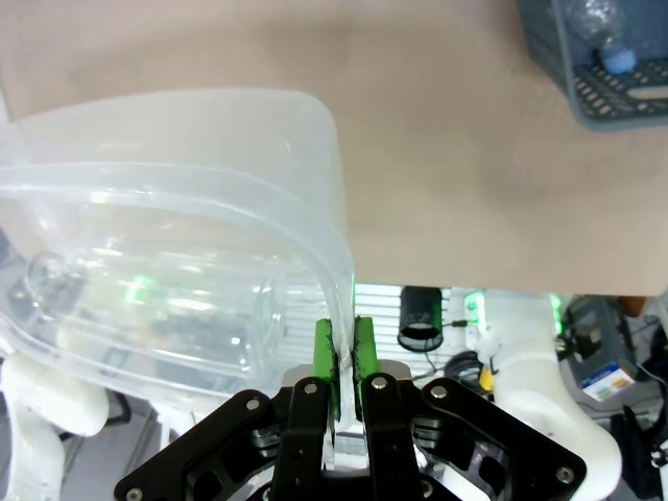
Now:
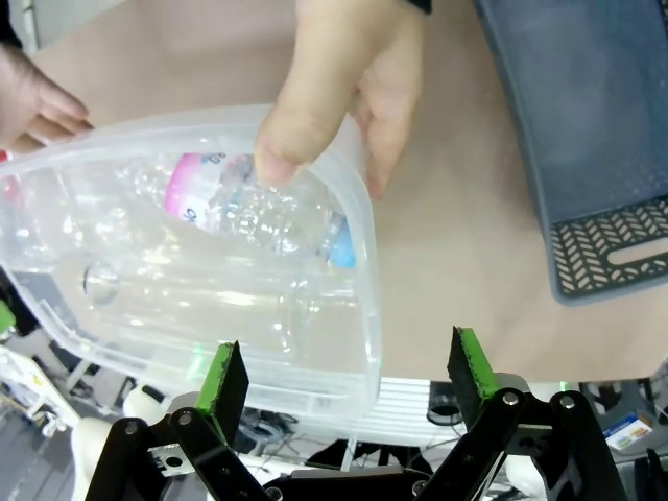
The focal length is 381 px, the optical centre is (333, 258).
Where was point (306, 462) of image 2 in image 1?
hidden
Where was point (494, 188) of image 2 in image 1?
[479, 14]
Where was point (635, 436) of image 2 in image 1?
[615, 387]
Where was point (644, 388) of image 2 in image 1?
[623, 337]
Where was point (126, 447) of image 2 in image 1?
on the gripper
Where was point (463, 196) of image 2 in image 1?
[442, 22]
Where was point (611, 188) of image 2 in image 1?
[617, 34]
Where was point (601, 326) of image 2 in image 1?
[609, 217]
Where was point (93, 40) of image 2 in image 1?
out of view
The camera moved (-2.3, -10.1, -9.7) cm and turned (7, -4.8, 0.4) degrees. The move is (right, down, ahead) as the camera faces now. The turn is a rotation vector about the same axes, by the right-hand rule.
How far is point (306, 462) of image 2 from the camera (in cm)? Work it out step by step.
In image 1: hidden, so can't triangulate
Estimated depth ≈ 103.0 cm
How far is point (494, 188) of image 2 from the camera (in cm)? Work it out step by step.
In image 1: (479, 14)
Lens distortion: too large to triangulate
Estimated depth ≈ 36.5 cm
